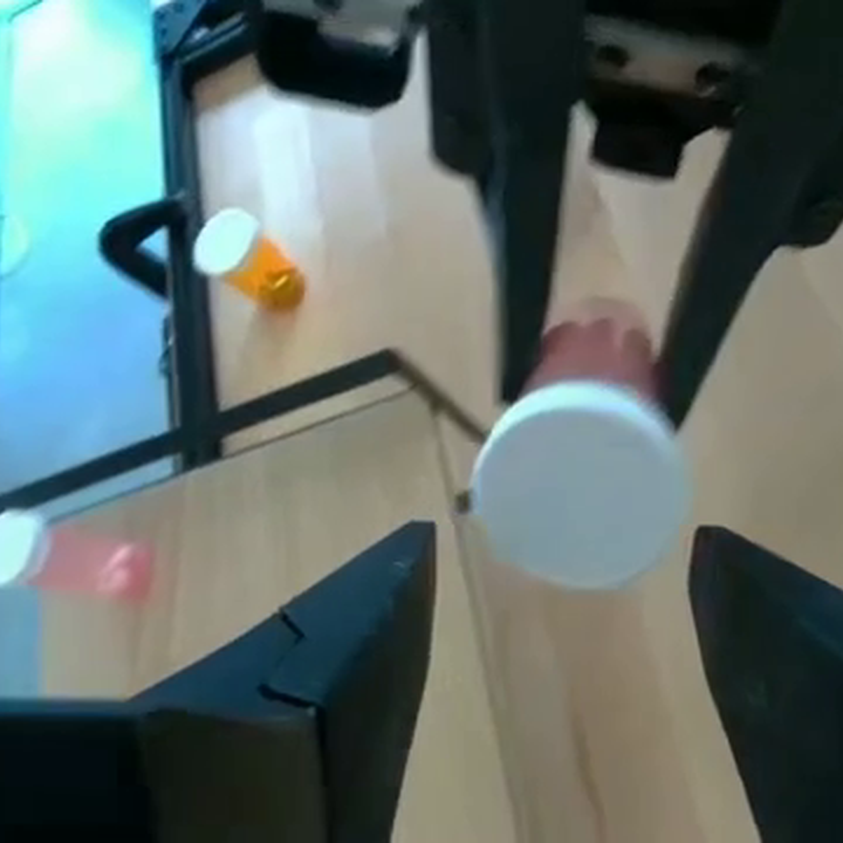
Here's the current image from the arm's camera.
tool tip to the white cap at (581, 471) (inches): 0.7
